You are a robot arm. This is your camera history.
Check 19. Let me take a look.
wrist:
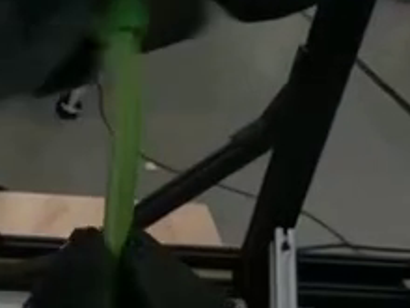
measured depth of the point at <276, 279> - 0.66 m.
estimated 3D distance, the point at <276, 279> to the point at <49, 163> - 1.97 m.
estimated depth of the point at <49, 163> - 2.49 m.
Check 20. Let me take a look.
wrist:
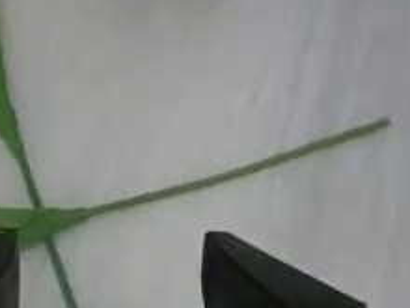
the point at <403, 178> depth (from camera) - 0.39 m.
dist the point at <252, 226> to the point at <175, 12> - 0.14 m.
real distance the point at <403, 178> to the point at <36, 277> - 0.22 m.
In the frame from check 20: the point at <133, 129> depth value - 0.35 m.
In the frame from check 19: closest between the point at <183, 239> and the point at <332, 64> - The point at <332, 64>.
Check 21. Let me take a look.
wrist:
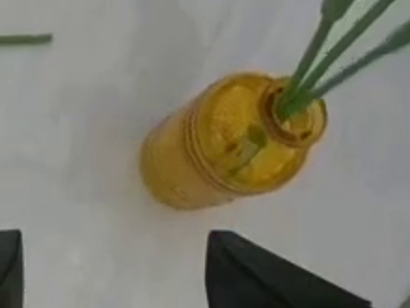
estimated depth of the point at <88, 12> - 0.40 m.
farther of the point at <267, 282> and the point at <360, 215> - The point at <360, 215>.
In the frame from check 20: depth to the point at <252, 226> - 0.36 m.
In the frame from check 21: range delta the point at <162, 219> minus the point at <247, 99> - 0.08 m.
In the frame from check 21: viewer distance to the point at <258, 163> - 0.31 m.
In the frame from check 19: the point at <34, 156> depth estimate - 2.51 m.
